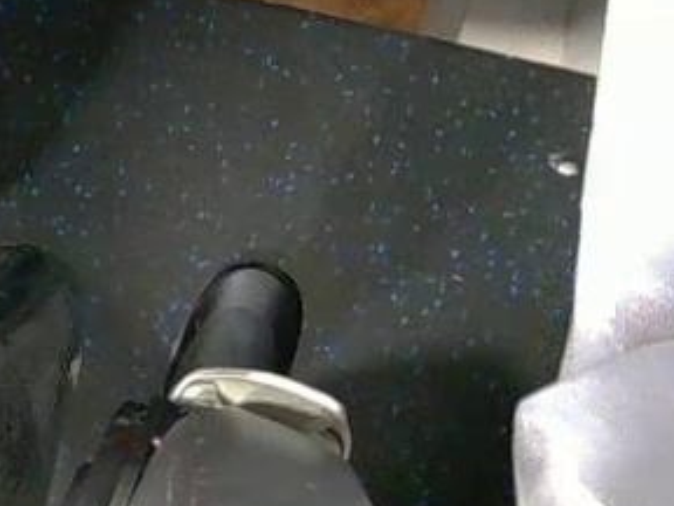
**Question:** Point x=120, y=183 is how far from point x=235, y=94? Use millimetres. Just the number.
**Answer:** 96

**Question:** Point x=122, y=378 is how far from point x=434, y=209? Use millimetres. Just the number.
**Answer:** 235

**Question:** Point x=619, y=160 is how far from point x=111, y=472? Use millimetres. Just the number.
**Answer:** 175

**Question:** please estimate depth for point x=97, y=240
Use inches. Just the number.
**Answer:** 24.3

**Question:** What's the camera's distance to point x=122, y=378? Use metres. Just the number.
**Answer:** 0.629

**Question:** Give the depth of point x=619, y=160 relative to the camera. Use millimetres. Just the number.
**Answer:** 297

